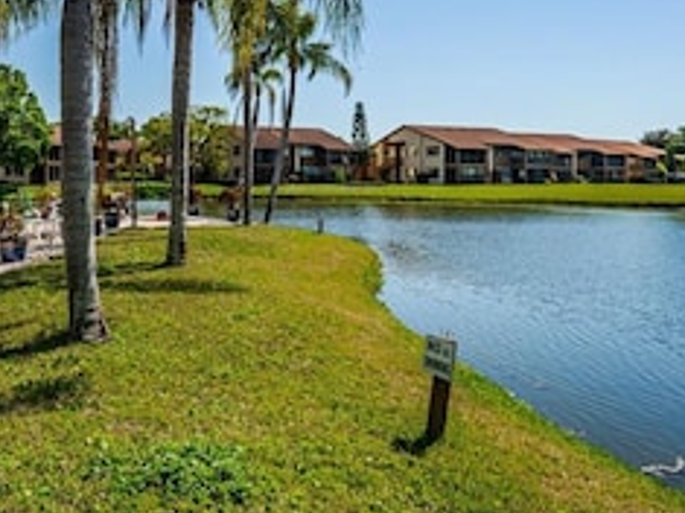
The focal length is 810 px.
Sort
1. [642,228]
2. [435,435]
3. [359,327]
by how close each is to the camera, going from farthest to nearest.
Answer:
[642,228] > [359,327] > [435,435]

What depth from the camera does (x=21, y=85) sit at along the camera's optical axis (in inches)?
1917

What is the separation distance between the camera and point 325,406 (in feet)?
24.5

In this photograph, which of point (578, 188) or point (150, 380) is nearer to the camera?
point (150, 380)

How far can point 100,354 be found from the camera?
7986 millimetres

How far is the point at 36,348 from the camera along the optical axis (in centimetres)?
807

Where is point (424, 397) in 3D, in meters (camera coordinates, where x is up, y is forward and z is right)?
(-1.29, 8.36, 0.70)

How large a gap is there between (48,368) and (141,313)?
105 inches

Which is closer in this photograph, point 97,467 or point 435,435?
point 97,467

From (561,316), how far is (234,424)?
1146 centimetres

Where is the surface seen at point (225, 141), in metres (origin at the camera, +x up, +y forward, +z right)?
(9.00, 61.42, -9.25)

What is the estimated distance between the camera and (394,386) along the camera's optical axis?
8587 mm

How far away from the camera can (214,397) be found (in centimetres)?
722

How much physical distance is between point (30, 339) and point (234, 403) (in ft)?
8.78

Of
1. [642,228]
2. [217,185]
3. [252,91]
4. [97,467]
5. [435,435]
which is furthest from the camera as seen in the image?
[217,185]

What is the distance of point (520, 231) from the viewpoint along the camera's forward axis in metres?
36.9

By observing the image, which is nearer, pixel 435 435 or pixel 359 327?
pixel 435 435

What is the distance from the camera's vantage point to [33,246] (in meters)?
16.4

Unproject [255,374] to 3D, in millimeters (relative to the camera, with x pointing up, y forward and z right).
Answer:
(-1093, 8106, -907)

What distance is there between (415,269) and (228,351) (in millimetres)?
14612

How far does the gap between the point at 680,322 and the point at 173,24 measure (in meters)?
11.1

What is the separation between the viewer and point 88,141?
7.76 m

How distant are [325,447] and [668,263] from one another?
72.9 feet
